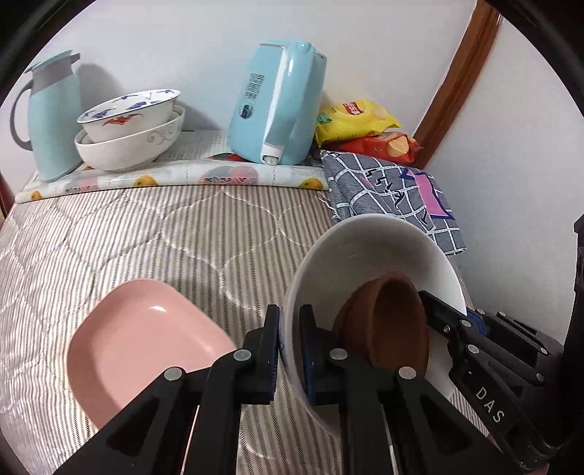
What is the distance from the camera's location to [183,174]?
26.7cm

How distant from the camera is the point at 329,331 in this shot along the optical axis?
91mm

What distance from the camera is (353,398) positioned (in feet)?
0.180

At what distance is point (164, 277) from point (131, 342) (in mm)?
78

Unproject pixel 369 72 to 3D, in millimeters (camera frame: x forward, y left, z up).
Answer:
(343, -176, 393)

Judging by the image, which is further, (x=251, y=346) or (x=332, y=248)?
(x=332, y=248)

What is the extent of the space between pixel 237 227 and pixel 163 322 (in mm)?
144

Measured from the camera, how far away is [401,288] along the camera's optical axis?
119 mm

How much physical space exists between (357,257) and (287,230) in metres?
0.161

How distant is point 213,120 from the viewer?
383mm

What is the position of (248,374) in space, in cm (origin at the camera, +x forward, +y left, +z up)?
(7.0, 1.4, -4.2)

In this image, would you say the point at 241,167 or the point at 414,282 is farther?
the point at 241,167

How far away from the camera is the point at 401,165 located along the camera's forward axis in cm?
33.6

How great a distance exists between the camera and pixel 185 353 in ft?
0.541

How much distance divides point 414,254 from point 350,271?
1.76 inches

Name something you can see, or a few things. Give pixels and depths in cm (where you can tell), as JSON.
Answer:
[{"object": "pale blue thermos jug", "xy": [50, 113]}, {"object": "striped table cover", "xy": [164, 234], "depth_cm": 23.6}, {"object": "small brown bowl", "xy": [394, 325], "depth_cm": 12.0}, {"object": "blue kettle", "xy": [277, 106], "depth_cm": 21.7}, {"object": "large white bowl", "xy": [369, 249], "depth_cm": 13.3}, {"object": "pink square plate", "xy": [145, 346], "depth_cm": 15.6}]

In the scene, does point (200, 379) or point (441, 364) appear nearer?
point (200, 379)

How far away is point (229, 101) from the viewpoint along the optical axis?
35.8cm
